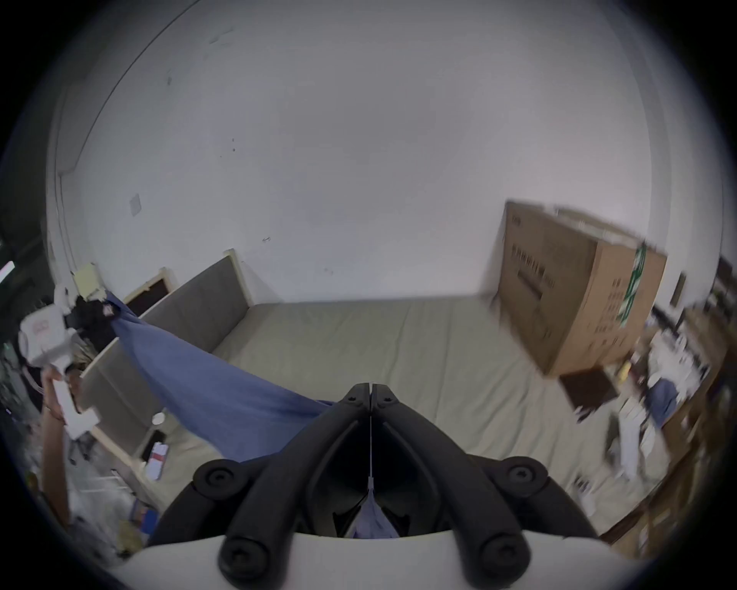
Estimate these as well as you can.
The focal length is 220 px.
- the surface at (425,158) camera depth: 83 cm
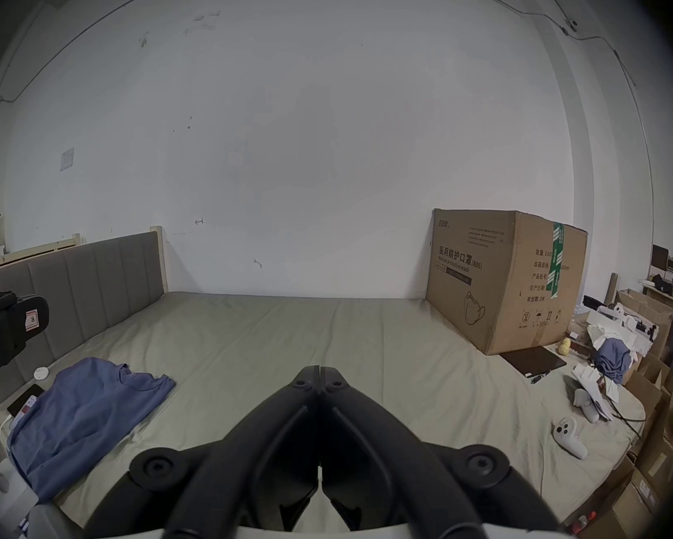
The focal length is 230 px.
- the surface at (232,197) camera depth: 109 cm
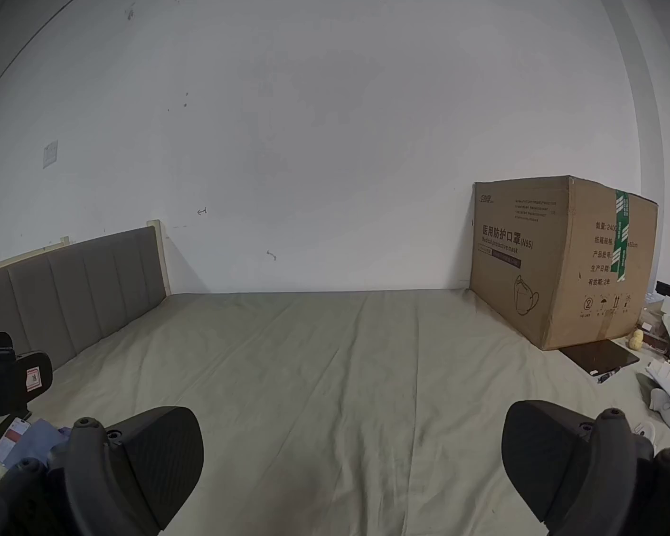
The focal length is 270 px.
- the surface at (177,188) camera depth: 115 cm
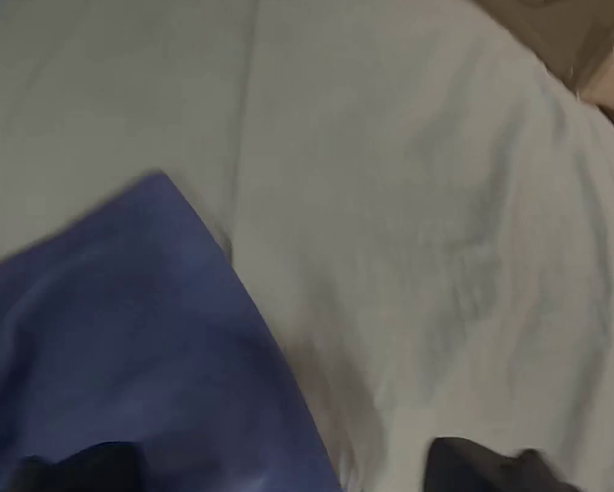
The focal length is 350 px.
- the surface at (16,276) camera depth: 12 cm
